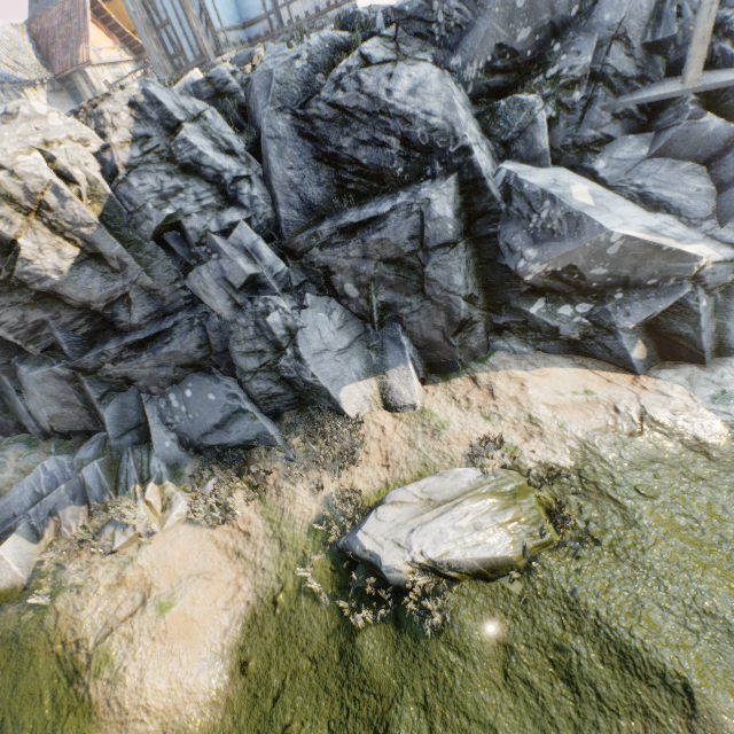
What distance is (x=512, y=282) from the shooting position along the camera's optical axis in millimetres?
9828

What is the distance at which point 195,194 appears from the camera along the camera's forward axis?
8.31m

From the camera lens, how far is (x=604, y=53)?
29.8 feet

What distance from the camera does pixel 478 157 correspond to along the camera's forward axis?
8625mm

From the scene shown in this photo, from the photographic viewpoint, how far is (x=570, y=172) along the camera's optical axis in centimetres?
980

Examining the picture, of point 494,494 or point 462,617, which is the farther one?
point 494,494

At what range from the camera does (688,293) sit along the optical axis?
952 centimetres

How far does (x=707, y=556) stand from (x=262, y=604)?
8113 mm

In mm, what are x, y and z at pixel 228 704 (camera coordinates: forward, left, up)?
(6148, 2315, -5658)

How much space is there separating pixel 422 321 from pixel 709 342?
811 centimetres

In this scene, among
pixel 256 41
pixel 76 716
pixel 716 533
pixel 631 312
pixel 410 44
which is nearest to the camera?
pixel 76 716

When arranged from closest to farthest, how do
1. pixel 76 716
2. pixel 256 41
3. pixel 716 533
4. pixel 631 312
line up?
1. pixel 76 716
2. pixel 716 533
3. pixel 631 312
4. pixel 256 41

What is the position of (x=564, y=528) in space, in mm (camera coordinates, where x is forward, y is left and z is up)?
(7016, -3782, -3080)

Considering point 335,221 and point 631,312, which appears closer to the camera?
point 335,221

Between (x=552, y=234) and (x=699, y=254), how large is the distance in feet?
11.4

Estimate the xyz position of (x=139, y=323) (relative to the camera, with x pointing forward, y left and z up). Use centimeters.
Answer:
(909, 564, 107)

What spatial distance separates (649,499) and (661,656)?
282 centimetres

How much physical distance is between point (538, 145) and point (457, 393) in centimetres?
669

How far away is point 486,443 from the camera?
8289mm

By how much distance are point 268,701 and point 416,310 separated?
8.27 metres

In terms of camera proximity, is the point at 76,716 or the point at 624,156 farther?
the point at 624,156

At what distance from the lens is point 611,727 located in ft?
17.0

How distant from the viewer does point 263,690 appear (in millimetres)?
6188
